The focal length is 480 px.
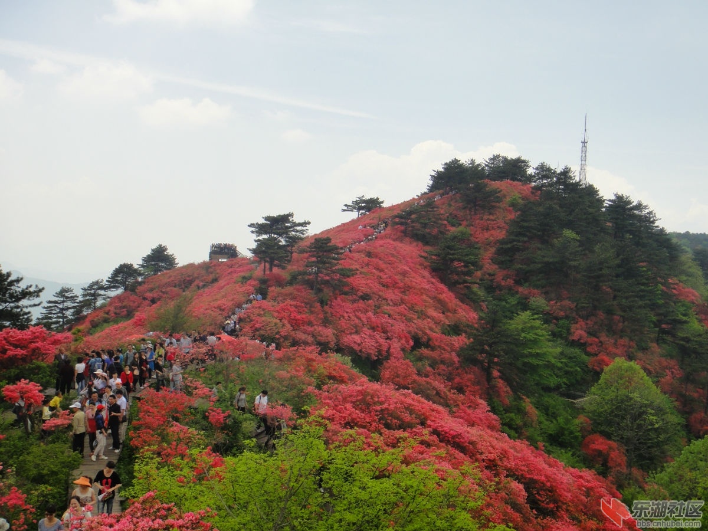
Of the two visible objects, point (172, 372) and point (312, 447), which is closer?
point (312, 447)

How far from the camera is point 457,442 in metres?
15.6

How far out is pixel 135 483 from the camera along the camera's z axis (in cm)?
955

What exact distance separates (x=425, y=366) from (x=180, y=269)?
2874 centimetres

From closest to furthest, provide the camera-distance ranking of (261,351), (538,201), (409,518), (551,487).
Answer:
(409,518) → (551,487) → (261,351) → (538,201)

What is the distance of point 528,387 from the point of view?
2544cm

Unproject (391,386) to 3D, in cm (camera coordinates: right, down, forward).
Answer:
(147, 477, 1878)

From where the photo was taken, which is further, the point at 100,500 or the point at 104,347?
the point at 104,347

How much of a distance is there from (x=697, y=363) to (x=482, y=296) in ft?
45.7

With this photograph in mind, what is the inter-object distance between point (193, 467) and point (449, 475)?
5814mm

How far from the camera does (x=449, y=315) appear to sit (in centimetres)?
3116

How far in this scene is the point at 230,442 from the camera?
13664mm

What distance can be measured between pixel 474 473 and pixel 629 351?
26.7 metres

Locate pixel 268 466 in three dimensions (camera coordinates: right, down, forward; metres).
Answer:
(-1.75, 4.10, 9.72)

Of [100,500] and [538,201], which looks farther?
[538,201]

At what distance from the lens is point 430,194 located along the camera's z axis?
175ft

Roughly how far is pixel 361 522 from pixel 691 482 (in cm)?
1532

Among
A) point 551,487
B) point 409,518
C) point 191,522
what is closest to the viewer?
point 191,522

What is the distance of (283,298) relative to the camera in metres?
25.9

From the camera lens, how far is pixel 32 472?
10.6m

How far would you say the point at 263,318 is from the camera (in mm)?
22953

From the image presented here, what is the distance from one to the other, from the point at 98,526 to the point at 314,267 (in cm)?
2116

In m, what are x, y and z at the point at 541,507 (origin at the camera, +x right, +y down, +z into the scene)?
(6.03, 7.75, 15.30)
